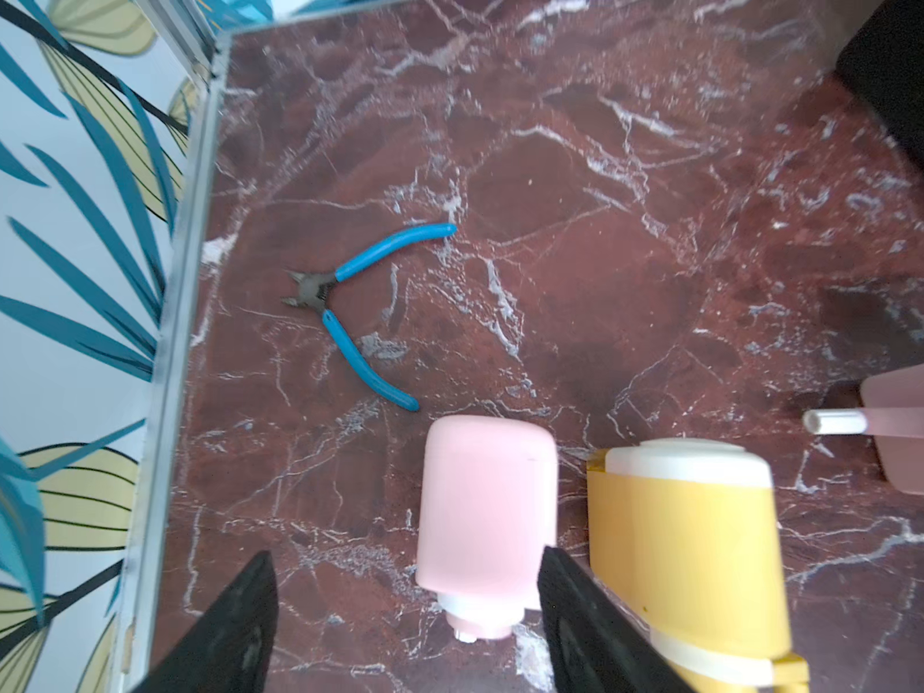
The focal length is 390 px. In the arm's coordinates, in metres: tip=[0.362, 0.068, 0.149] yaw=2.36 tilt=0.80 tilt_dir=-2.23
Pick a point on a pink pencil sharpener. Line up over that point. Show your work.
Pink pencil sharpener: at (485, 510)
Where the gripper would land: (428, 533)
Error right in the image ≈ 0.023 m
Error up in the image ≈ 0.008 m
Image right, in the arm's axes = (cos(yaw), sin(yaw)) = (cos(2.36), sin(2.36)) = (-0.710, 0.704)
Image up, in the arm's axes = (-sin(yaw), cos(yaw)) = (-0.704, -0.710)
Move = error right · image right + error up · image up = 0.023 · (-0.710, 0.704) + 0.008 · (-0.704, -0.710) = (-0.022, 0.011) m
New position = tip + move = (0.362, 0.068) + (-0.022, 0.011) = (0.340, 0.079) m
Distance to move = √((-0.022)² + 0.011²) = 0.025 m
Lined up before moving (within 0.02 m)? 0.025 ≥ 0.02, so no
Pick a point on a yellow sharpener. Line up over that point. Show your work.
Yellow sharpener: at (682, 540)
Where the gripper would land: (428, 533)
Error right in the image ≈ 0.091 m
Error up in the image ≈ 0.000 m
Image right, in the arm's axes = (cos(yaw), sin(yaw)) = (cos(2.36), sin(2.36)) = (-0.710, 0.704)
Image up, in the arm's axes = (-sin(yaw), cos(yaw)) = (-0.704, -0.710)
Move = error right · image right + error up · image up = 0.091 · (-0.710, 0.704) + 0.000 · (-0.704, -0.710) = (-0.065, 0.064) m
New position = tip + move = (0.362, 0.068) + (-0.065, 0.064) = (0.297, 0.132) m
Distance to move = √((-0.065)² + 0.064²) = 0.091 m
Lined up before moving (within 0.02 m)? 0.091 ≥ 0.02, so no
